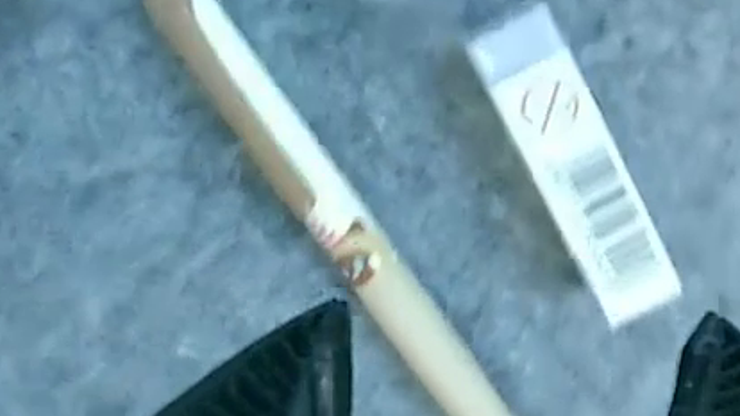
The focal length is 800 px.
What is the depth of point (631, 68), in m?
0.16
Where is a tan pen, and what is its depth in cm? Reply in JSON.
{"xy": [301, 174], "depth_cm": 15.2}
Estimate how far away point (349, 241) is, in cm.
15.6
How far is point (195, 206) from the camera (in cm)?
16.2
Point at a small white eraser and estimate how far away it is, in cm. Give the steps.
Location: (580, 165)
Opposite edges: (504, 24), (648, 311)
Apparent span = √((648 − 504)² + (311 − 24)²) = 321 px
True span ≈ 6.2 cm
Depth = focal length × true span / apparent span = 800 × 6.2 / 321 = 15.5 cm
